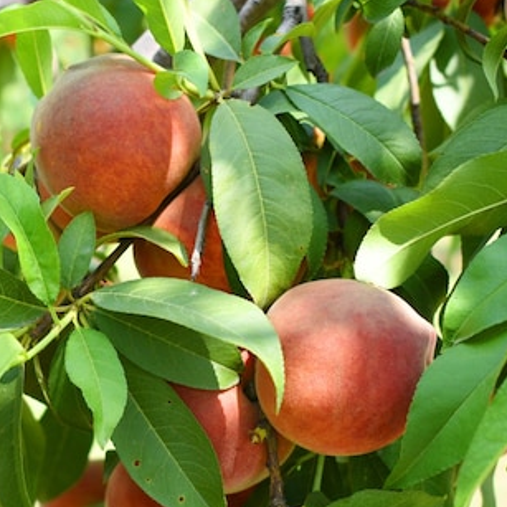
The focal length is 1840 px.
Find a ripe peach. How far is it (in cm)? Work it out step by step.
Position in the image: (113, 141)
Opposite edges: (75, 65), (149, 215)
Apparent size = √((149 - 75)² + (215 - 65)²) = 167 px
Real size ≈ 6.8 cm
Distance from the camera = focal length · real size / apparent size = 1840 · 6.8 / 167 = 74.9 cm
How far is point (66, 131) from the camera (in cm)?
75.1
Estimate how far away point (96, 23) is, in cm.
74.4
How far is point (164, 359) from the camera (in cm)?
72.5
